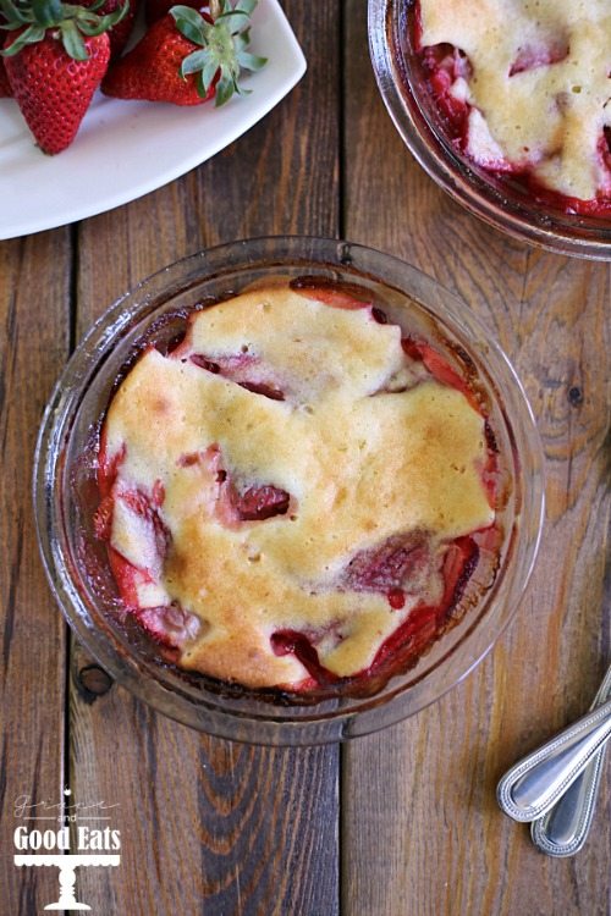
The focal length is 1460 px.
**Measure the round glass baking dish seen at 82,494 to the spot at 474,445, straight line.
A) 25.0 centimetres
B) 12.7 centimetres
C) 6.5 centimetres**
B)

**Work out how far the spot at 577,592 is from the camera's viewpoint.
A) 111.3 centimetres
B) 48.9 centimetres
C) 73.8 centimetres**
B)

**Quick one: depth of the spot at 474,445?
A) 9.8 centimetres
B) 21.1 centimetres
C) 45.6 centimetres**
C)

